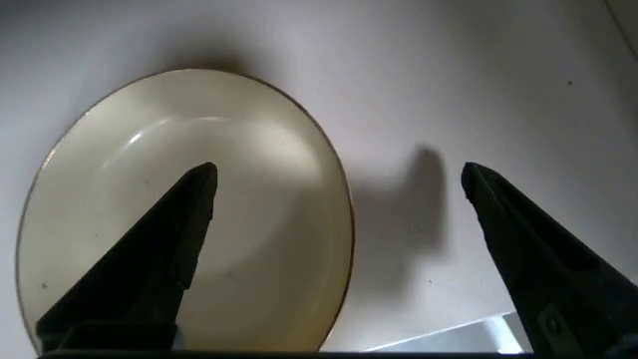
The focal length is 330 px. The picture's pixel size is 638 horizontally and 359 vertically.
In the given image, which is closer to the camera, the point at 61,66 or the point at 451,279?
the point at 451,279

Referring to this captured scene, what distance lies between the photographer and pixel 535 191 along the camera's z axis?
0.157m

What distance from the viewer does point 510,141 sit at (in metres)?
0.165

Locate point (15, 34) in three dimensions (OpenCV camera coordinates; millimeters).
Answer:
(-208, -101, 223)

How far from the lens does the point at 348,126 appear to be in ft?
0.584

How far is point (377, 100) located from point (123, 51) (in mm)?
175

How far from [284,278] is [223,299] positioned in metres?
0.034

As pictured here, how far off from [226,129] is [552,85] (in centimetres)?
17.3

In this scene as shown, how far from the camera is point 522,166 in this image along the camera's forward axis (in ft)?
0.527

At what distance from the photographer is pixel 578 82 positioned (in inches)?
6.43

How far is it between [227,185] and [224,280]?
0.165 ft

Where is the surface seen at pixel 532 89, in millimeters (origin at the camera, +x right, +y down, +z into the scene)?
(113, -47, 168)

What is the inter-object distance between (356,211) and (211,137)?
0.285 ft

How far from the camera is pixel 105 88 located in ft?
0.711

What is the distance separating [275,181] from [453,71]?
0.115 meters

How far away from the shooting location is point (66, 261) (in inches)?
6.55

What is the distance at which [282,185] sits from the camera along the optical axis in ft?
0.567

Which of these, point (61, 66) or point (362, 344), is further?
point (61, 66)

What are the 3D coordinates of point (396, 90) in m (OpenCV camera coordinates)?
(0.044, -0.050, 0.181)

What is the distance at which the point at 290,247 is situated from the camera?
0.170m
